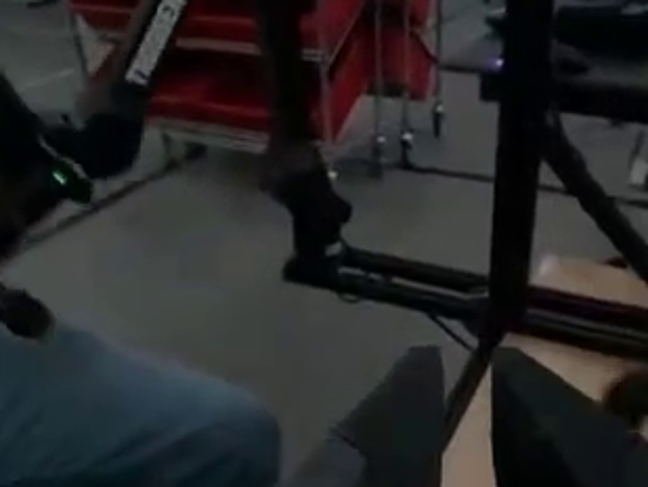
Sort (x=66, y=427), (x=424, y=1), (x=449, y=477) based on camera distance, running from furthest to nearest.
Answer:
1. (x=424, y=1)
2. (x=66, y=427)
3. (x=449, y=477)

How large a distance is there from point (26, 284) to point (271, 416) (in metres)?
1.721

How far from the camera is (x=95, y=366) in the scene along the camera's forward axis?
754 mm

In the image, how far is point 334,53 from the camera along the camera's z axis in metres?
2.619

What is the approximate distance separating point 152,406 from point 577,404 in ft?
2.378

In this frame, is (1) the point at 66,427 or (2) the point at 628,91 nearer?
(1) the point at 66,427

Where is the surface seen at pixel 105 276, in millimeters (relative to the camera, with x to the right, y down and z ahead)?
(-709, 109, 2335)

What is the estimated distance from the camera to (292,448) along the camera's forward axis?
1.582m

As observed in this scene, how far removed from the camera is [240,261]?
7.735 ft

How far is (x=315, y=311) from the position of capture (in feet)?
6.747

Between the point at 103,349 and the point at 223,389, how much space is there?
0.140m

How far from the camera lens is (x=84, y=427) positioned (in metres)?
0.720

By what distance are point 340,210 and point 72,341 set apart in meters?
0.331

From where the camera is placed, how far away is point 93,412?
0.726 meters

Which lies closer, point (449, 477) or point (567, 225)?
point (449, 477)

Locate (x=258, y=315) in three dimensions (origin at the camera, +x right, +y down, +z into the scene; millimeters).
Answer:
(-187, 216, 2058)

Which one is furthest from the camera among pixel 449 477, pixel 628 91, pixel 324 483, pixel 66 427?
pixel 628 91

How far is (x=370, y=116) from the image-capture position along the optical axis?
314.4 centimetres

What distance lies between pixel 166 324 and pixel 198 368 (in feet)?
0.813

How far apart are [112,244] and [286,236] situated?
0.620 m

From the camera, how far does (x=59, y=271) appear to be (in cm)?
237.0

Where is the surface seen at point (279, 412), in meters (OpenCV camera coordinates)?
(-0.104, 0.416, 1.693)

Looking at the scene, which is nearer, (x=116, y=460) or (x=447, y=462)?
(x=447, y=462)
